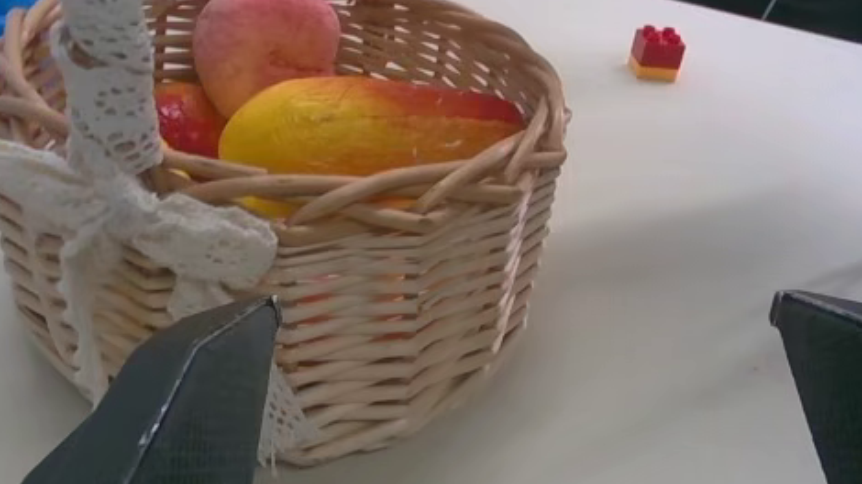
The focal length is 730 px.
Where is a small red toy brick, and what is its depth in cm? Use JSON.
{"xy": [655, 59], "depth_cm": 55.6}
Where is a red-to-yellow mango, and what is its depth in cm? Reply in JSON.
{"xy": [338, 125], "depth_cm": 24.4}
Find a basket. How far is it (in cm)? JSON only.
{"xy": [402, 297], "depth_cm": 19.7}
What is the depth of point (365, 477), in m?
0.232
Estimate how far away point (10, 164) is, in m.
0.172
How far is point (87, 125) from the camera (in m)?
0.156
